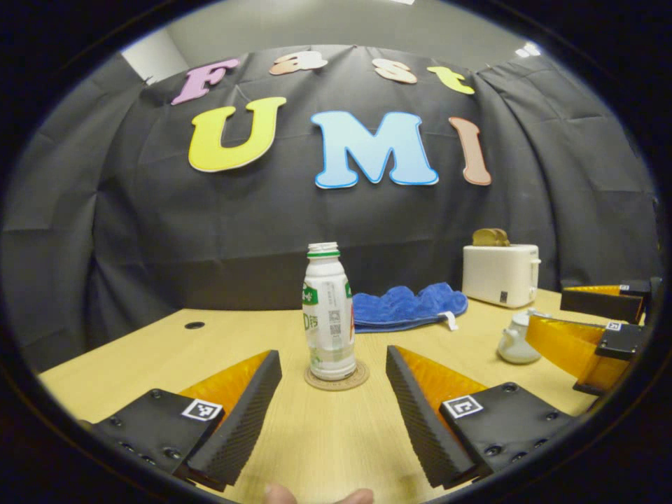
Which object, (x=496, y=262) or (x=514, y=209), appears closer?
(x=496, y=262)

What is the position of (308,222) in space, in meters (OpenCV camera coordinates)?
(-0.077, -0.092, 0.614)

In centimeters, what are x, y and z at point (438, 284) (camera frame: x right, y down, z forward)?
(28.6, 10.1, 57.0)

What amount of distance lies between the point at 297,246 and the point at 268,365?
1.689 feet

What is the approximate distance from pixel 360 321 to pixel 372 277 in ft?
0.731

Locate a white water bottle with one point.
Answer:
(327, 315)

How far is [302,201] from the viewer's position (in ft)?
2.002

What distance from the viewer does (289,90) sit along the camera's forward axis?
23.76 inches

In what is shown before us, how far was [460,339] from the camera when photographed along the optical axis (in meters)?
0.336

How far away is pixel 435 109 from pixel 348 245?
27.77 inches

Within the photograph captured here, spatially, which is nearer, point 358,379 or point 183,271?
point 358,379

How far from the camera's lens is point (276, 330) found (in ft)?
1.591

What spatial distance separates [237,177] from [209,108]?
40.9cm

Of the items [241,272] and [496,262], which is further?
[241,272]

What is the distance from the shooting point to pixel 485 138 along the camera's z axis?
2.088 ft

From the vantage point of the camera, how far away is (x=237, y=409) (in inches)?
2.70

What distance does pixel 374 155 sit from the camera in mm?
621

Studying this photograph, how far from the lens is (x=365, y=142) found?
619 mm

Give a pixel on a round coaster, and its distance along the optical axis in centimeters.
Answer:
(338, 379), 26.6 centimeters
